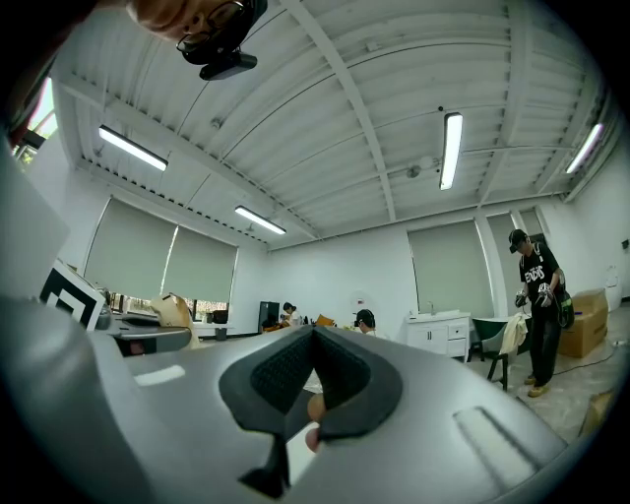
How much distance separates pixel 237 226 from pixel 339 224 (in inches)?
98.88

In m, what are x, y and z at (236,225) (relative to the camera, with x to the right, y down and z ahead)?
(-1.946, -0.703, 3.421)

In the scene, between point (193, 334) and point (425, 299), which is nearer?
point (193, 334)

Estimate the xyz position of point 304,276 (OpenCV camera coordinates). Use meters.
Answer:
(-0.257, 0.557, 3.708)

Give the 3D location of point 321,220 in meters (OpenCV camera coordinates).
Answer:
(0.143, -0.748, 3.201)

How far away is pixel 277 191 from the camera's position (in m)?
2.320

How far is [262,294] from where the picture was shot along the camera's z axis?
4.234 m

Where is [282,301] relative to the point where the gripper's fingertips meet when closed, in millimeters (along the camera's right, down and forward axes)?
(-878, 1233, 3745)

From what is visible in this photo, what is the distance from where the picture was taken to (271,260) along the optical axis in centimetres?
447.9

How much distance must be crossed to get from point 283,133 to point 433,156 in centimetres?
191.8

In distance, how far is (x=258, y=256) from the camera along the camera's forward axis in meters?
4.314

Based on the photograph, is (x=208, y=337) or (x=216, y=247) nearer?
(x=208, y=337)

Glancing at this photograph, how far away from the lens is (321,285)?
11.153ft

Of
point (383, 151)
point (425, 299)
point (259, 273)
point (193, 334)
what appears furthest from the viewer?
point (259, 273)

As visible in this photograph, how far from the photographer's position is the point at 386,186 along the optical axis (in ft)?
6.292

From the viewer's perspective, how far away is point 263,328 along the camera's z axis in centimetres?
308.6

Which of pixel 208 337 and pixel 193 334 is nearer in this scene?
pixel 193 334

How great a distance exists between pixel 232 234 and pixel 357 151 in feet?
11.485

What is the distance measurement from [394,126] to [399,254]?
86.92 inches

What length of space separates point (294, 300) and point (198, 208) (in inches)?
122.40

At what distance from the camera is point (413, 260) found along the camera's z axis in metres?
2.574

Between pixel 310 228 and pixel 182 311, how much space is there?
3.329 meters

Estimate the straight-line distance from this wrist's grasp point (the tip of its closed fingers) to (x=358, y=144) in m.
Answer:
2.003

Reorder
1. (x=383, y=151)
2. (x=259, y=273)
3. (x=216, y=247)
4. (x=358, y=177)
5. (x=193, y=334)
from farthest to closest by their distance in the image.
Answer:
(x=259, y=273), (x=216, y=247), (x=358, y=177), (x=383, y=151), (x=193, y=334)

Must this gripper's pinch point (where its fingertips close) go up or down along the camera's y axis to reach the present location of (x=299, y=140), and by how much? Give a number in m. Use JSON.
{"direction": "up", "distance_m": 1.369}

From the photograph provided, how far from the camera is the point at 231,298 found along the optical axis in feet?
11.378

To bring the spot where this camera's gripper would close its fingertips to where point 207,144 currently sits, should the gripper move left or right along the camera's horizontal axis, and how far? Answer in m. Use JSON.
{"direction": "left", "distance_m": 1.332}
